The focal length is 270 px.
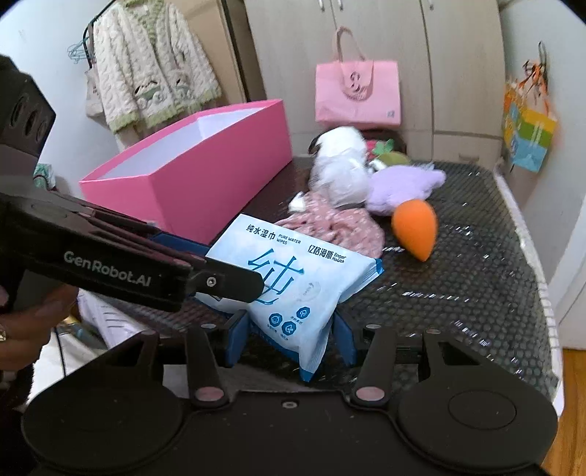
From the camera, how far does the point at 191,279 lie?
0.116 m

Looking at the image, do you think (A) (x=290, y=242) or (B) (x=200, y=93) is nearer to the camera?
(A) (x=290, y=242)

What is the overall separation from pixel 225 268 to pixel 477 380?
0.116m

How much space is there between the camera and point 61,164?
104.8 cm

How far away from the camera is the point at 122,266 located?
8.3 centimetres

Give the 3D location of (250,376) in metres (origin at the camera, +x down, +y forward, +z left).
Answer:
(0.083, 0.172, 0.026)

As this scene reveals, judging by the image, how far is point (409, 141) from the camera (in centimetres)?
100.9

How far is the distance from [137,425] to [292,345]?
97mm

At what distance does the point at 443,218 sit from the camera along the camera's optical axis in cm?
26.4

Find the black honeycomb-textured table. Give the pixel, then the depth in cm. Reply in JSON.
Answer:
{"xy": [476, 285], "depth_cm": 19.1}

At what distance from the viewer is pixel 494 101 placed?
2.441ft

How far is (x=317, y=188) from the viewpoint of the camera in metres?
0.271

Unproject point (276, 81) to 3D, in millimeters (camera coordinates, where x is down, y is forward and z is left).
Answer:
(-731, 992, 53)

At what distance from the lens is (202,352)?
0.078 m

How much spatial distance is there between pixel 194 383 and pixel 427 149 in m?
1.223

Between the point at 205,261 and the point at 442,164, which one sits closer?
the point at 205,261

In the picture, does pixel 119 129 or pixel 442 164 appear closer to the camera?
pixel 442 164

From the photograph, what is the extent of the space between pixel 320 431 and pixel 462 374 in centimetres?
4.0
